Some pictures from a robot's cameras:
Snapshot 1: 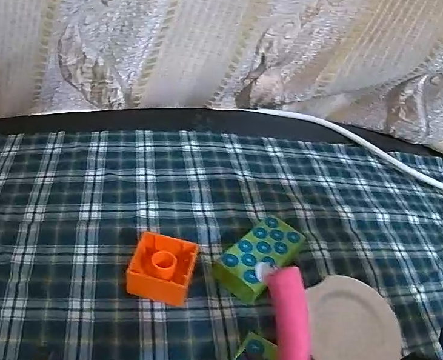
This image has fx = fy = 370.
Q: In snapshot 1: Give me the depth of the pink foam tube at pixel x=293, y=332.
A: 148 mm
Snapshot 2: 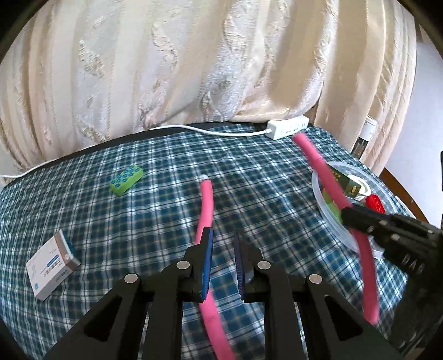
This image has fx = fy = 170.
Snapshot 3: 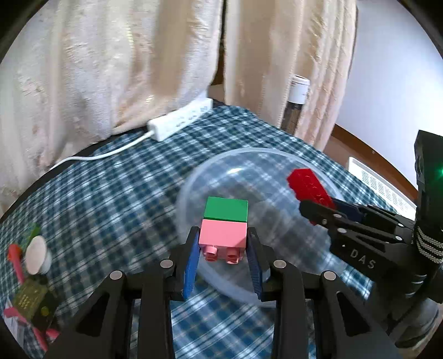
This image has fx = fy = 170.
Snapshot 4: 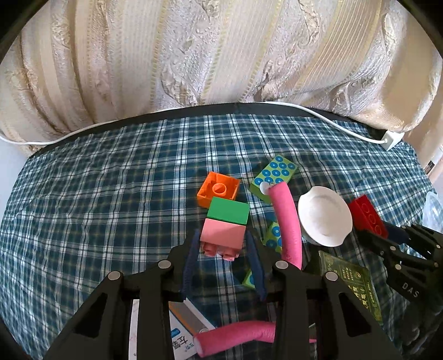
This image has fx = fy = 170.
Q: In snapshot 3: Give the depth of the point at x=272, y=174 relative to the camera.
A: 276 mm
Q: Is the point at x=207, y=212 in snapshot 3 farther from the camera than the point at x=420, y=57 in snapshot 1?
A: no
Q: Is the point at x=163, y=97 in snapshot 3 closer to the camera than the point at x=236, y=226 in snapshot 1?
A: no
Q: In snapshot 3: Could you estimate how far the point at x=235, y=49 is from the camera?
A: 389 mm
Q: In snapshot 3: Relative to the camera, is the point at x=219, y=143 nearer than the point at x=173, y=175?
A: no
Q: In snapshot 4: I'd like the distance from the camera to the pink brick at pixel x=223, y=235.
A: 115 mm
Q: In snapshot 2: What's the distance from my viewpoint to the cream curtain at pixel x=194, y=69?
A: 289 mm
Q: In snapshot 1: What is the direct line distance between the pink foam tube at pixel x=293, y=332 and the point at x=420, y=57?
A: 280 mm
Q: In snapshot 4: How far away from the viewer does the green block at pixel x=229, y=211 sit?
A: 128 mm
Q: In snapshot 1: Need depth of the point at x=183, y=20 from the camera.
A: 303 mm
